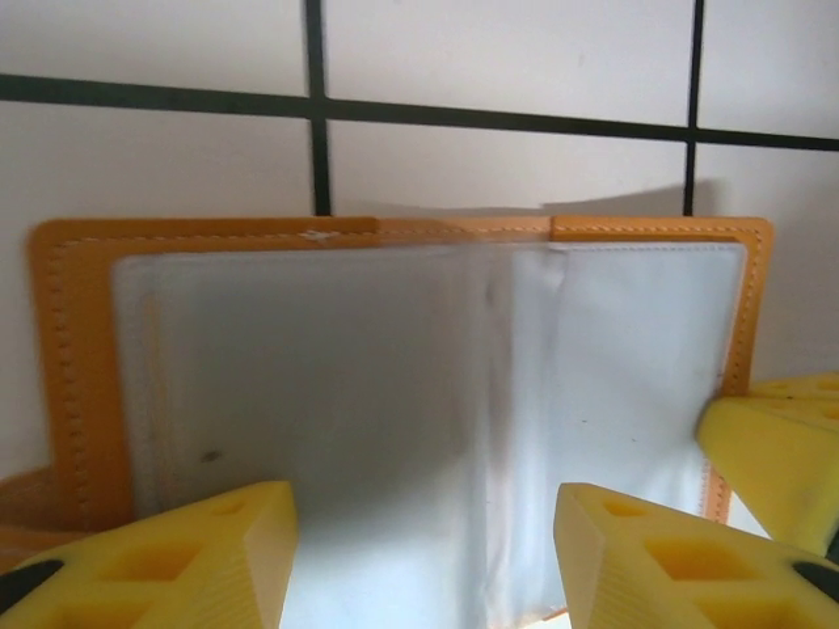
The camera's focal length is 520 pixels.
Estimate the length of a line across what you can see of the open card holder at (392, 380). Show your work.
Physical size ≈ 14.6 cm
Edge pixels: (51, 426), (695, 421)
Size in the image = √((695 − 51)² + (426 − 421)²) = 644 px
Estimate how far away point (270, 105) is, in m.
0.09
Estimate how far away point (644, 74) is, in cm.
12.7
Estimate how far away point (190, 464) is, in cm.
8.8
